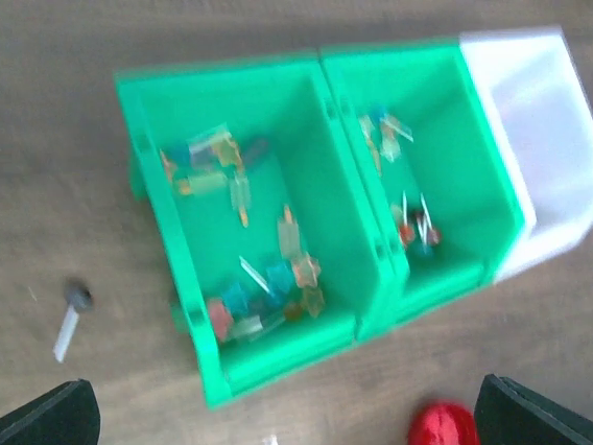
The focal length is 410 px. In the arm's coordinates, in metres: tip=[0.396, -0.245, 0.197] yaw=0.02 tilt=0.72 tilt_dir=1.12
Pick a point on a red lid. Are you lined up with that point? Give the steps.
Red lid: at (444, 444)
Where the gripper would land if lowered vertically: (196, 367)
Offset right in the picture: about 0.211 m
Offset up in the picture: about -0.072 m
Picture right, in the arm's axes = (cos(yaw), sin(yaw)) = (cos(0.02), sin(0.02)) = (1.000, 0.020)
Picture up, in the arm's axes = (-sin(yaw), cos(yaw)) = (-0.020, 1.000)
Move = offset right * picture right + offset up * picture up = 0.211 * (1.000, 0.020) + (-0.072) * (-0.020, 1.000) = (0.212, -0.068) m
Target = tip + move = (0.396, -0.245) + (0.212, -0.068) = (0.608, -0.313) m
Length of the move = sqrt(0.212^2 + (-0.068)^2) = 0.223 m
Lined up (within 0.02 m)? 0.223 >= 0.02, so no
